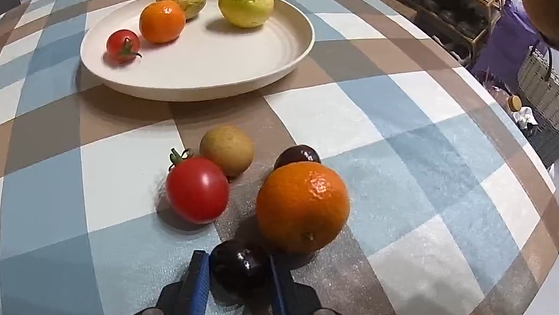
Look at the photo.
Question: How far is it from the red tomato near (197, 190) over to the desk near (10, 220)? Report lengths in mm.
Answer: 131 millimetres

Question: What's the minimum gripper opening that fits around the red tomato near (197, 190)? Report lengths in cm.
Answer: 3.3 centimetres

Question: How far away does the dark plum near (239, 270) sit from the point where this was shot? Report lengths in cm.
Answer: 12.0 centimetres

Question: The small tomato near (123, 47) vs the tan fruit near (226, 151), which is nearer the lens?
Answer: the tan fruit

